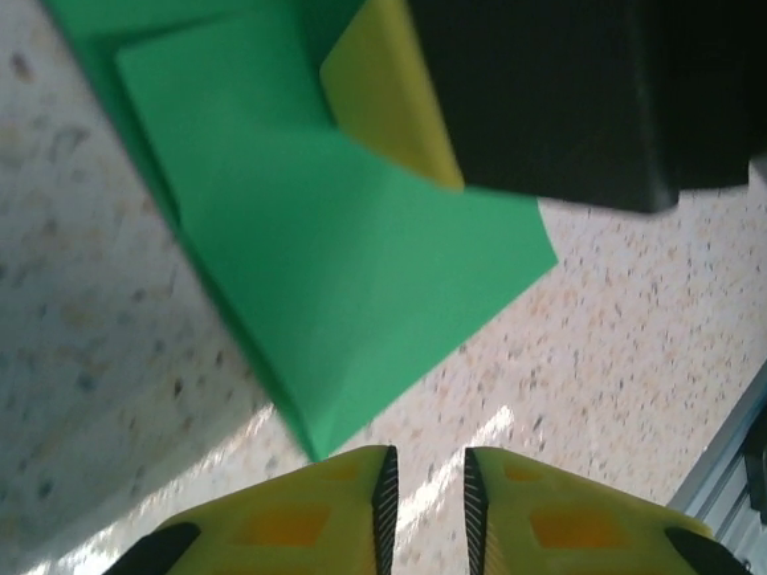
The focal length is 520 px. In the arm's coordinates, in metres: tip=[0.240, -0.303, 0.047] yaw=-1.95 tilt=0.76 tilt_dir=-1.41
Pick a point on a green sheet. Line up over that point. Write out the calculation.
Green sheet: pixel (349, 272)
Spot straight below the gripper: (333, 413)
Gap right in the picture ≈ 0.005 m
Gap up in the picture ≈ 0.033 m
Picture right, in the arm's axes = (cos(yaw), sin(yaw)) = (cos(-1.95), sin(-1.95)) = (-0.370, -0.929)
Picture up, in the arm's axes = (-sin(yaw), cos(yaw)) = (0.929, -0.370)
Move = gap right × picture right + gap up × picture up = 0.005 × (-0.370, -0.929) + 0.033 × (0.929, -0.370) = (0.029, -0.017) m
New position = tip + move = (0.240, -0.303) + (0.029, -0.017) = (0.269, -0.320) m
Length of the move = √(0.029² + (-0.017)²) = 0.034 m
Lined up to begin with (within 0.02 m)? 0.034 ≥ 0.02, so no
